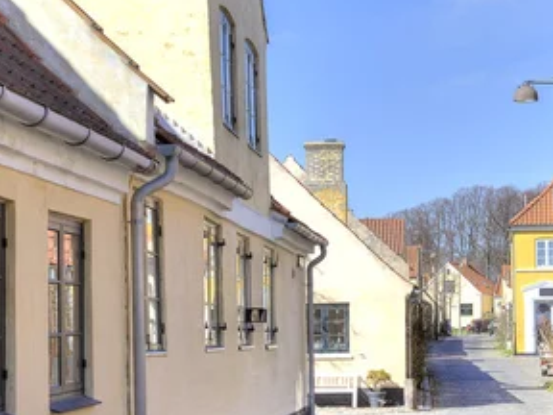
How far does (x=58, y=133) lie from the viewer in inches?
318

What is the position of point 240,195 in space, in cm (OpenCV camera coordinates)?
(-37, -13, 1367)

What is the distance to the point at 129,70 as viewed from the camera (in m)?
10.3

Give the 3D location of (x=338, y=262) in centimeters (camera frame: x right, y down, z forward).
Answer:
(153, 134, 3204)

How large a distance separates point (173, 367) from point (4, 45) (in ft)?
12.0

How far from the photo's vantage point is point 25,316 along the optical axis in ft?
27.0

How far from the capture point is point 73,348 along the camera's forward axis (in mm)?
9502

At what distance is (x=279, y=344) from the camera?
18.5 metres

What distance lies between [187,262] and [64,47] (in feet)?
9.37

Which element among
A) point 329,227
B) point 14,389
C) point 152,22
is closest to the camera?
point 14,389

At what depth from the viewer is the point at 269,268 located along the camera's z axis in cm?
1840

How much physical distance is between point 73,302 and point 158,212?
2237 mm

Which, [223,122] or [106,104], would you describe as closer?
[106,104]

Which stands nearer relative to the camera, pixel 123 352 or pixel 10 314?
pixel 10 314

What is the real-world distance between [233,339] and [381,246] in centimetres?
2109

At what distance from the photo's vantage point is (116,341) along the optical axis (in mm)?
10177

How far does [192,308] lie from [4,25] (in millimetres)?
3597

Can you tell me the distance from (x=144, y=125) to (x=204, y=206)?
2742mm

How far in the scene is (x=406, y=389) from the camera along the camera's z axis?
3105 cm

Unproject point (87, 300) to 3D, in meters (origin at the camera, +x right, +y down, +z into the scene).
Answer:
(-1.36, 0.67, 9.58)

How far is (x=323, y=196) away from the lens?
120 ft

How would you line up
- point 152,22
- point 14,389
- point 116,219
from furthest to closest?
point 152,22, point 116,219, point 14,389

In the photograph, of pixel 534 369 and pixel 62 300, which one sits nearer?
pixel 62 300
